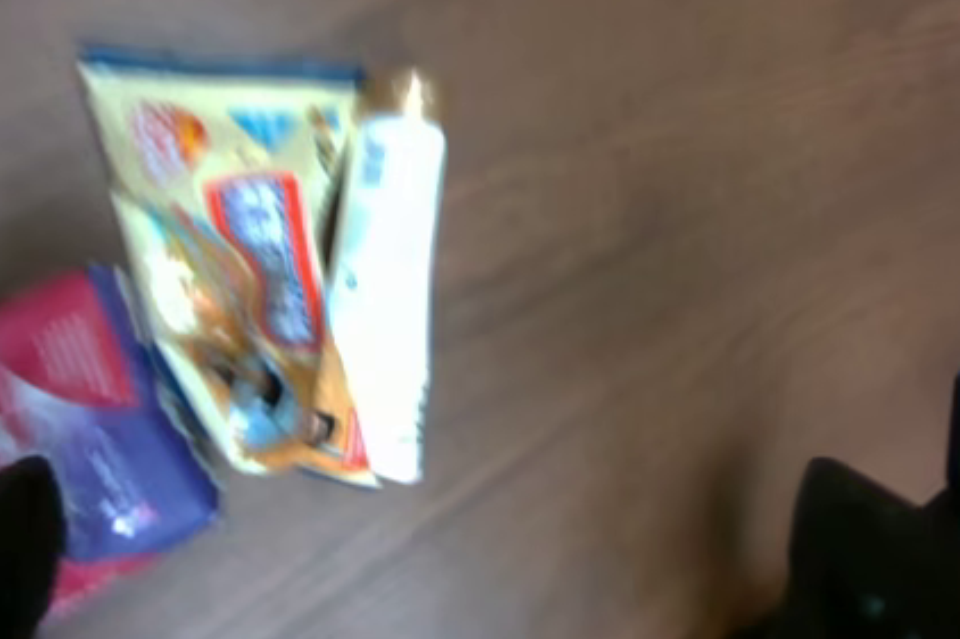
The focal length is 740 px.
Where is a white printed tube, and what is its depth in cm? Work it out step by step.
Pixel: (378, 303)
Endpoints: (370, 462), (397, 77)
Size in the image = sqrt((397 - 370)**2 + (462 - 77)**2) = 386 px
Real size ~ 18.9 cm
Depth = focal length * real size / size in the image = 740 * 18.9 / 386 = 36.2 cm
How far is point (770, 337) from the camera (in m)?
0.524
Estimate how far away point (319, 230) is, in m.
0.335
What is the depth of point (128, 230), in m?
0.355
